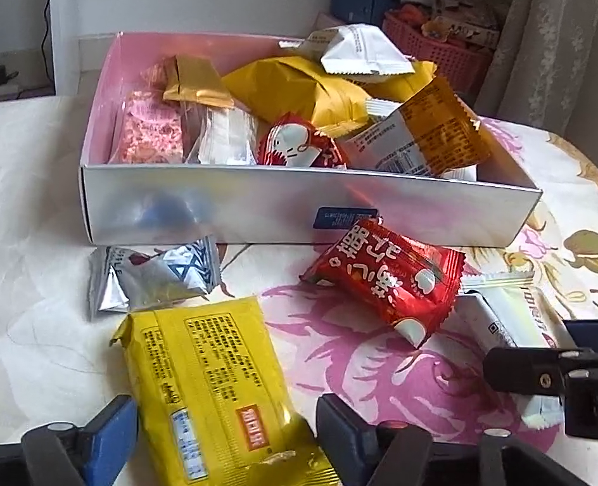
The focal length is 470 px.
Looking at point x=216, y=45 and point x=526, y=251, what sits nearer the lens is point x=526, y=251.
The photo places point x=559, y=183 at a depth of 38.3 centimeters.
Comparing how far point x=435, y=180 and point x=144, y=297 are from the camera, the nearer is point x=144, y=297.
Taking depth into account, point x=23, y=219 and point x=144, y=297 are 9.1 centimeters apart.
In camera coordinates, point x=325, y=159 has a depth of 24.5 centimeters.
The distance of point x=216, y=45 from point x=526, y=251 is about 26.8 centimeters.
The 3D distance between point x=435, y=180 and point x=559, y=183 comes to 23.2 centimeters.
